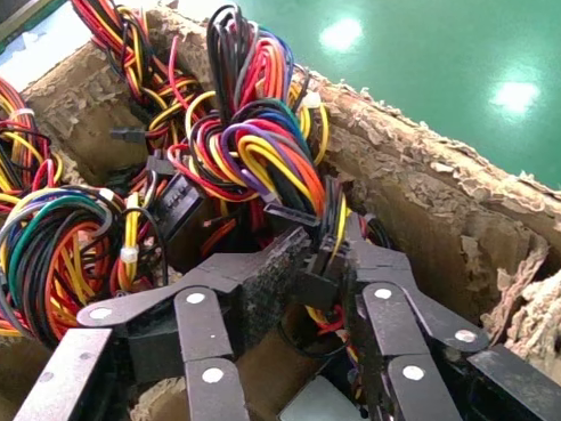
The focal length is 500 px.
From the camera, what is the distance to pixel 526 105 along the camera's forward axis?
1.29 meters

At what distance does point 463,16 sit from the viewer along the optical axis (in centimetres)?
156.3

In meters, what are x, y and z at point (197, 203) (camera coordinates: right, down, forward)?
(-0.029, -0.002, 0.176)

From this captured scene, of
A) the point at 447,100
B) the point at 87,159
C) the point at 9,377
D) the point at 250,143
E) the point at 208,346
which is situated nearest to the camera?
the point at 208,346

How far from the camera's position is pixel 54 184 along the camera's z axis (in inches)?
9.48

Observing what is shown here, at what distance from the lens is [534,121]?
126.0 cm

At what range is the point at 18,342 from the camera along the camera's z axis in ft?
0.71

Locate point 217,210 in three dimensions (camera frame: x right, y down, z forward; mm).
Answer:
(-23, 0, 181)

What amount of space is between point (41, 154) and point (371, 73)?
1.43m

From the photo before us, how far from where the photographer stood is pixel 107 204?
17.4cm

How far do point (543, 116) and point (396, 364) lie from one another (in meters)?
1.36

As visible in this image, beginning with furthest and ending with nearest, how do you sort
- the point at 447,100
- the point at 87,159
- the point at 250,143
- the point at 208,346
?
the point at 447,100 → the point at 87,159 → the point at 250,143 → the point at 208,346

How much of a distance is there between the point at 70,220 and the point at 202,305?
0.07 meters

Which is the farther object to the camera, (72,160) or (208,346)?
(72,160)

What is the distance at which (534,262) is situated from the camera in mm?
139

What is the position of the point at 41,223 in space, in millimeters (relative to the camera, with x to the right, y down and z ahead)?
(-71, 4, 149)

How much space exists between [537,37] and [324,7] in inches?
30.03

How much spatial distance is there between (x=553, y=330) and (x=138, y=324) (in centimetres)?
9.9

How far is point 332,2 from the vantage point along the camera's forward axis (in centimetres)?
184.5

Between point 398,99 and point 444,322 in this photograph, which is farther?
point 398,99

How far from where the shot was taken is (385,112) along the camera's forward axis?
0.576 ft

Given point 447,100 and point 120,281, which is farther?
point 447,100

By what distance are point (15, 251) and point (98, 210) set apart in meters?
0.03
